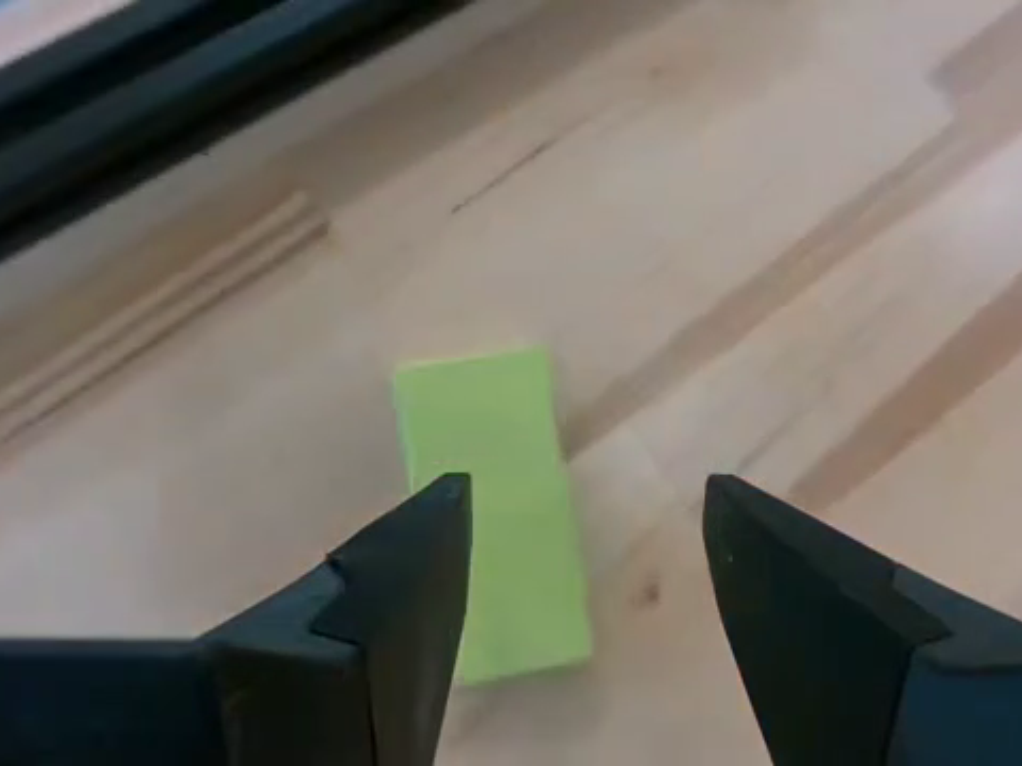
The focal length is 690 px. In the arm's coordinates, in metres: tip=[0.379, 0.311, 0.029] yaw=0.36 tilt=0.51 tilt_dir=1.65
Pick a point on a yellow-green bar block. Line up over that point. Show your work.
Yellow-green bar block: pixel (488, 511)
Going straight down, the gripper lands at: (568, 504)
Offset right in the picture ~ -0.015 m
Offset up in the picture ~ -0.001 m
Picture right, in the arm's axes = (cos(yaw), sin(yaw)) = (cos(0.36), sin(0.36)) = (0.936, 0.352)
Picture up, in the arm's axes = (-sin(yaw), cos(yaw)) = (-0.352, 0.936)
Move = offset right * picture right + offset up * picture up = -0.015 * (0.936, 0.352) + (-0.001) * (-0.352, 0.936) = (-0.014, -0.006) m
New position = tip + move = (0.379, 0.311) + (-0.014, -0.006) = (0.365, 0.305) m
Distance to move = sqrt((-0.014)**2 + (-0.006)**2) = 0.015 m
Lined up before the move (within 0.02 m)? 0.015 < 0.02, so yes
